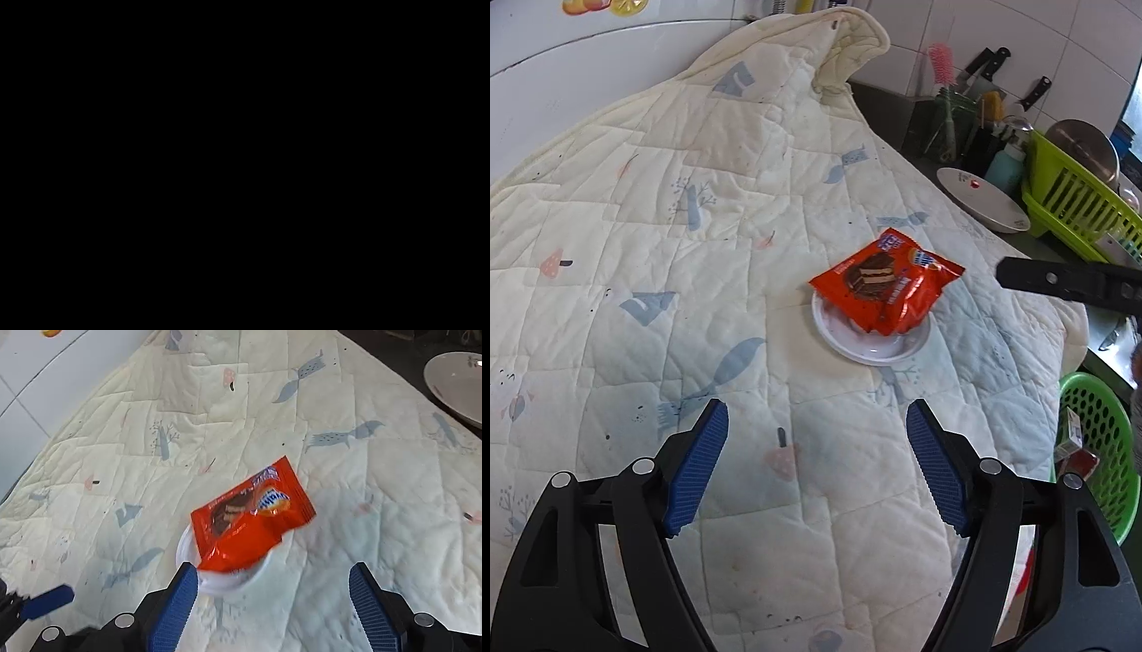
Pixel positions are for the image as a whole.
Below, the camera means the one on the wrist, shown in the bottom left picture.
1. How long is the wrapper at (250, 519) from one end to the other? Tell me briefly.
It comes to about 10.3 cm.
